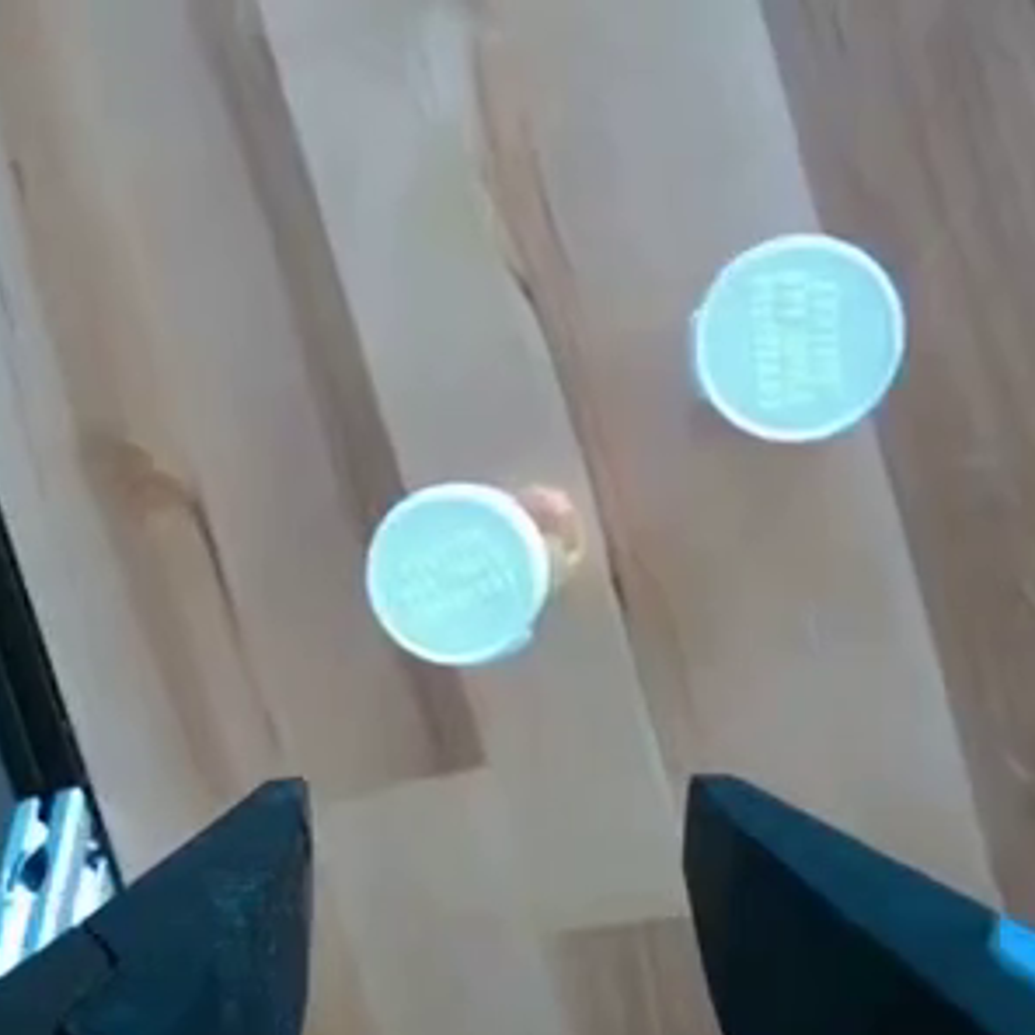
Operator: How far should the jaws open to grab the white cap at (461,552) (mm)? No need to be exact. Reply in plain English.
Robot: 27 mm, roughly.
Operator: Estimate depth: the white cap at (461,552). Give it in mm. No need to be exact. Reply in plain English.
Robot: 166 mm from the camera.
